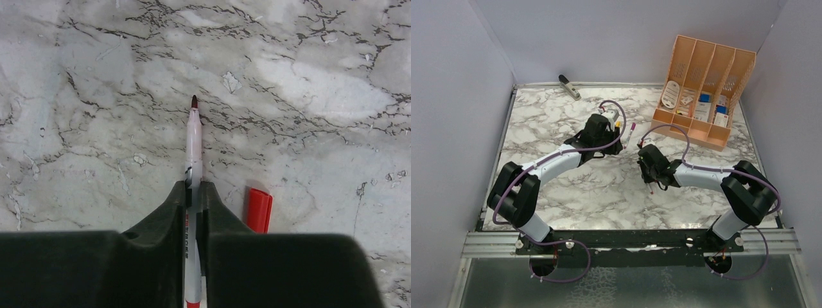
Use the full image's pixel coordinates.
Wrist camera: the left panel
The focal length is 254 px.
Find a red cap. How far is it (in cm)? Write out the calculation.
Position in the image: (259, 210)
Opposite edges: (247, 209), (271, 212)
Apparent size = sqrt((271 - 247)**2 + (212 - 209)**2) = 24 px
True size ~ 1.3 cm
Depth = focal length * true size / apparent size = 254 * 1.3 / 24 = 13.8 cm
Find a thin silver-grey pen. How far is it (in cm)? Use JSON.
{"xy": [193, 138], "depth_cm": 14.1}
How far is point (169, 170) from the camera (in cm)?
15.1
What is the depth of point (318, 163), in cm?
14.6
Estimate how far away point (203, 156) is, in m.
0.148
